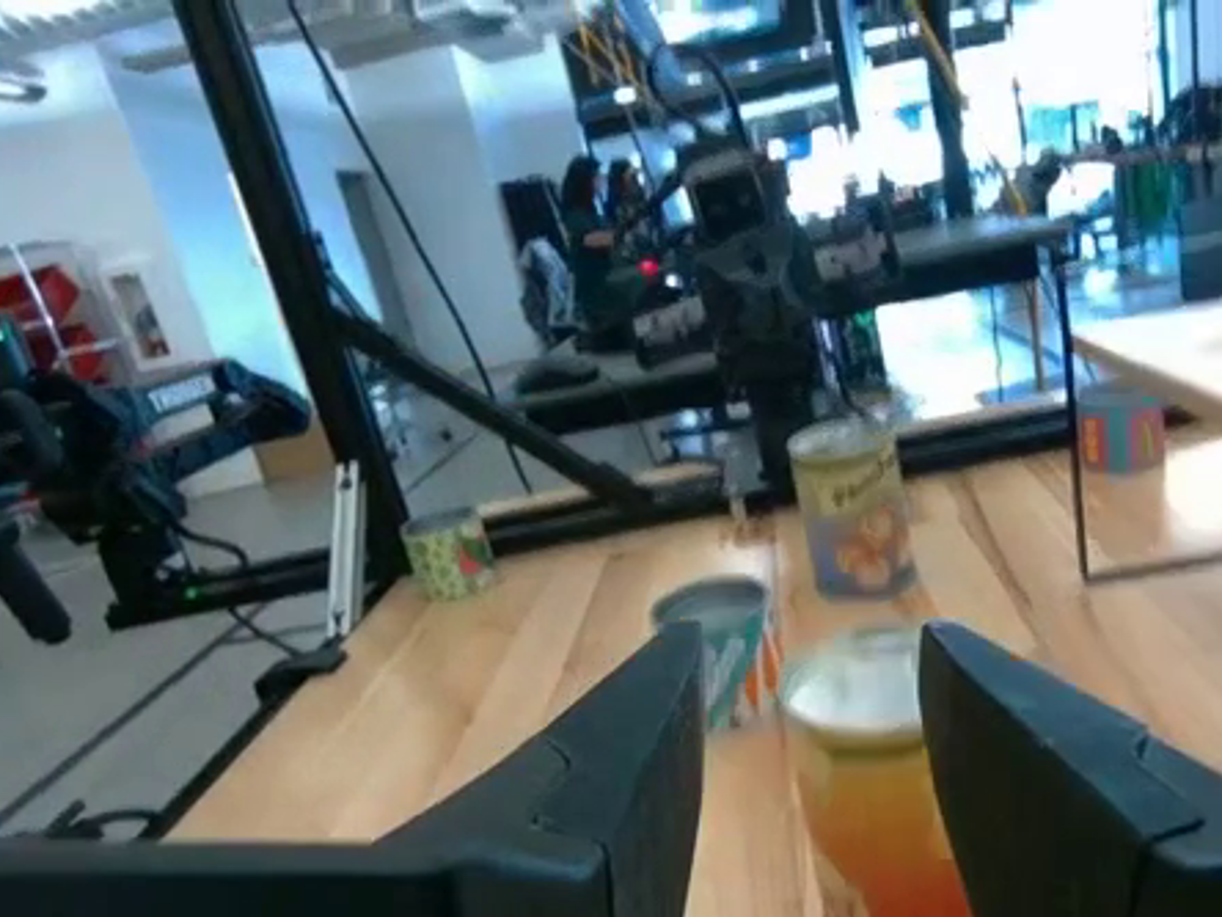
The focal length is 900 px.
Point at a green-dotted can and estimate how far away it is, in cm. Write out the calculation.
Position in the image: (444, 535)
Endpoints: (439, 512), (460, 595)
Apparent span = √((460 − 439)² + (595 − 512)²) = 86 px
Actual span ≈ 6.7 cm
Distance from the camera = focal length × actual span ÷ apparent span = 900 × 6.7 ÷ 86 = 70.1 cm
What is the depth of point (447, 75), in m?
3.968
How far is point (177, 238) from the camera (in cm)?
450.8
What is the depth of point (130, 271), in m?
4.461
